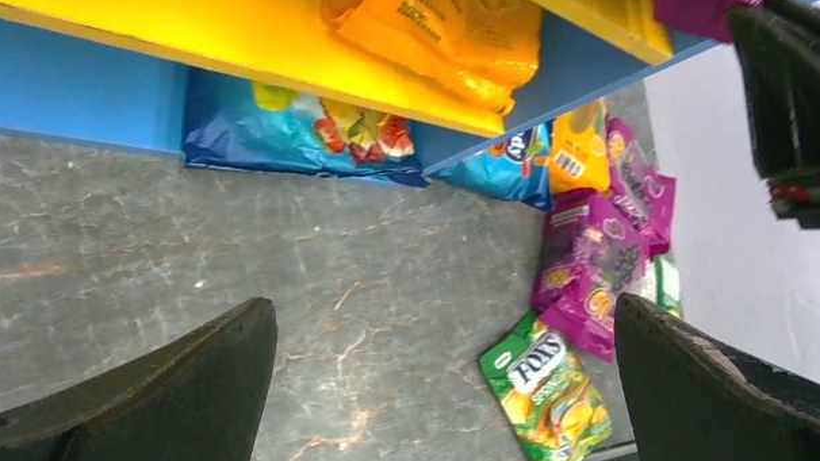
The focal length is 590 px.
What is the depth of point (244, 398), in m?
0.125
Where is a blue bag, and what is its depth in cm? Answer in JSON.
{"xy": [263, 127], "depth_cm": 40.7}
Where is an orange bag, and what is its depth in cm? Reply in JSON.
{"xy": [414, 8], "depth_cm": 31.1}
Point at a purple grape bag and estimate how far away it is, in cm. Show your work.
Position in the image: (594, 248)
Opposite edges: (563, 332), (610, 203)
Size in the image = sqrt((610 - 563)^2 + (332 - 203)^2) = 137 px
Physical size ≈ 15.8 cm
Depth = focal length * physical size / size in the image = 590 * 15.8 / 137 = 68.0 cm
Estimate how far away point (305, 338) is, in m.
0.442
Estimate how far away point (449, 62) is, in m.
0.349
